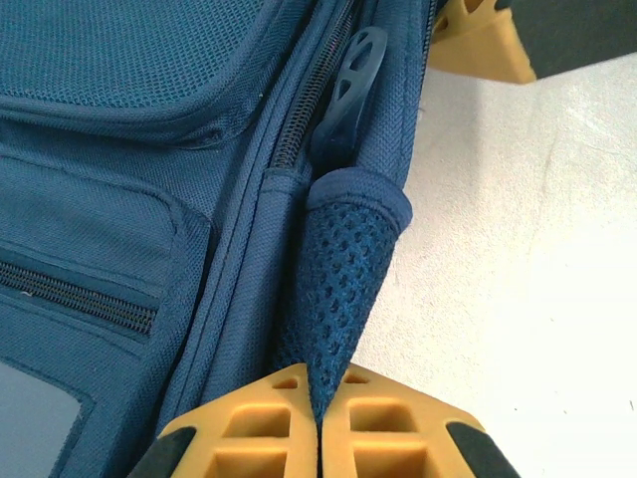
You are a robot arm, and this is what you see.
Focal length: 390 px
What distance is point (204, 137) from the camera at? Maybe 117 mm.
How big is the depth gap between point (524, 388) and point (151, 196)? Roughly 47 mm farther from the camera.
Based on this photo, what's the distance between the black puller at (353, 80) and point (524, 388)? Looks like 149 mm.
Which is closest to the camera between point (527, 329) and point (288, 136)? It looks like point (288, 136) is nearer.
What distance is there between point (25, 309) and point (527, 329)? Roughly 196 mm in a straight line.
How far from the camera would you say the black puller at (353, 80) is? Maybe 93 mm.
